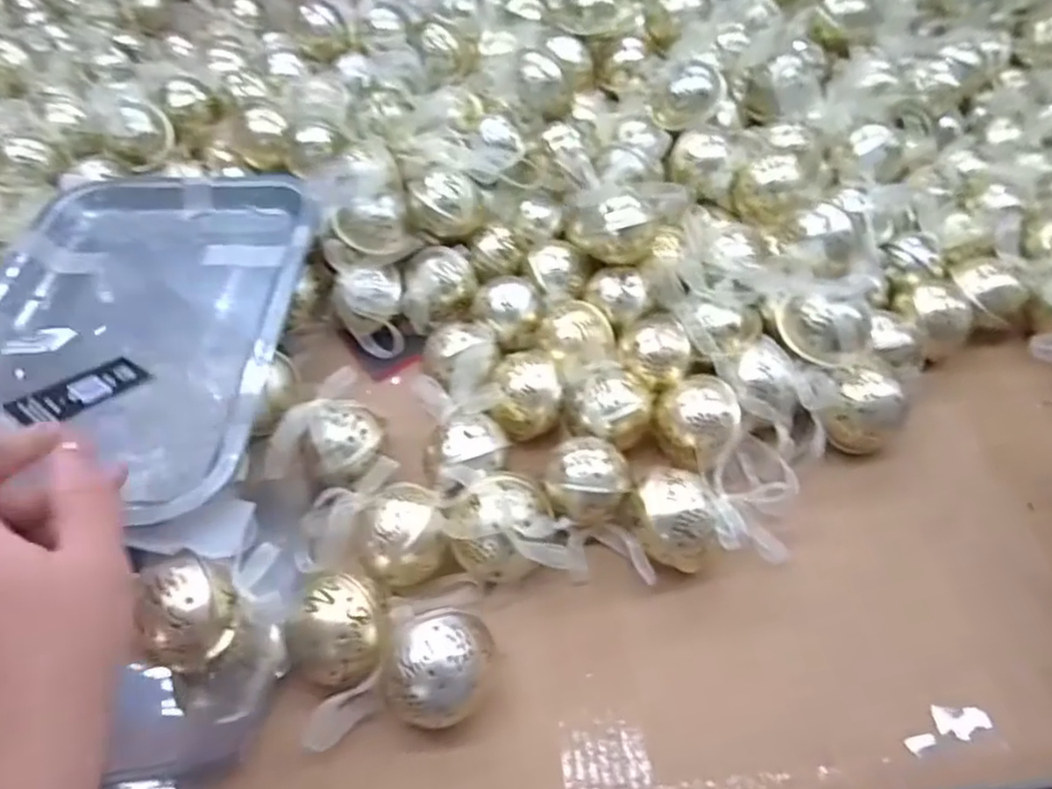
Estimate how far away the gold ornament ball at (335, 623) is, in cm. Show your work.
Opposite edges: (335, 572), (335, 690)
Physical size ≈ 6.1 cm
Apparent size = 690 − 572 = 118 px
Focal length ≈ 690 px
Distance = focal length × physical size / apparent size = 690 × 6.1 / 118 = 35.7 cm
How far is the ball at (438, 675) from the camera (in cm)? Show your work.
Opposite edges: (438, 608), (438, 729)
Physical size ≈ 6.1 cm
Apparent size = 729 − 608 = 121 px
Distance = focal length × physical size / apparent size = 690 × 6.1 / 121 = 34.8 cm
